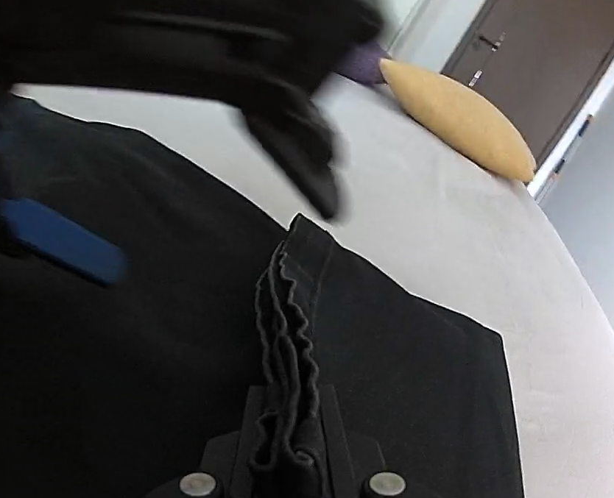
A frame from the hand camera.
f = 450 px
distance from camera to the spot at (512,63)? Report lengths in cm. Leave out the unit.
311.0

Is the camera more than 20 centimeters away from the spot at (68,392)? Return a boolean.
false

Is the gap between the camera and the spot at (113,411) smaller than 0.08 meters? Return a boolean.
false

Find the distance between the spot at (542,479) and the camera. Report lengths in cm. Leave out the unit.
23.4

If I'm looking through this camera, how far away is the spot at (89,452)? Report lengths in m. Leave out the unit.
0.131

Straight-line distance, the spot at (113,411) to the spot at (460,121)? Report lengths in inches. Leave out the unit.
43.4

